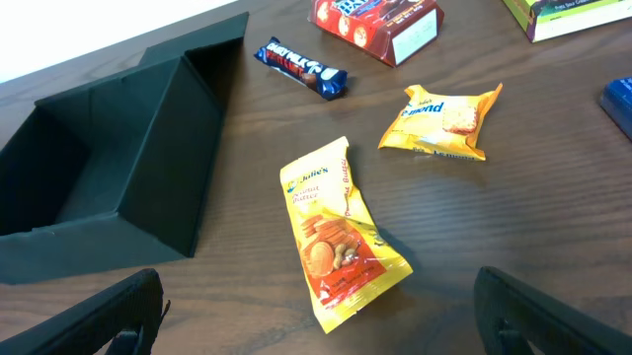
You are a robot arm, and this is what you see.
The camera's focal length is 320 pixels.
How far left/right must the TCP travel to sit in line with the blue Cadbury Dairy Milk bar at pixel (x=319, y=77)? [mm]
right: 4 mm
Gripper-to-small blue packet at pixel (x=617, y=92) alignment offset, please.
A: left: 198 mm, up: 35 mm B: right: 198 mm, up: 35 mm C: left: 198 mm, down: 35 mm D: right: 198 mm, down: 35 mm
B
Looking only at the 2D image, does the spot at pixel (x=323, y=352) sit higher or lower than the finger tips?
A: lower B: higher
A
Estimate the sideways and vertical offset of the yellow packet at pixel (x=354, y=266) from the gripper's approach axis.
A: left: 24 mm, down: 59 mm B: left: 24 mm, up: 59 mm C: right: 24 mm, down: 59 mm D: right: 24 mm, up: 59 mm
C
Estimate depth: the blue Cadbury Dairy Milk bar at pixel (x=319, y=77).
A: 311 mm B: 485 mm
A
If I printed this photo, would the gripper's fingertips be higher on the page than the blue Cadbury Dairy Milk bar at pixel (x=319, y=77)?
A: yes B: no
B
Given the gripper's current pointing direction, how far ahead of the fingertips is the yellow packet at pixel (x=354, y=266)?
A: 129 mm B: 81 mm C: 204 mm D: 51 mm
B
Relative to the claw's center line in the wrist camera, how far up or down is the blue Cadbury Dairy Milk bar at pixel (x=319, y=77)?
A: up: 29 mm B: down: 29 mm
A
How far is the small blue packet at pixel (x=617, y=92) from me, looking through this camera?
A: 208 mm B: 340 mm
A
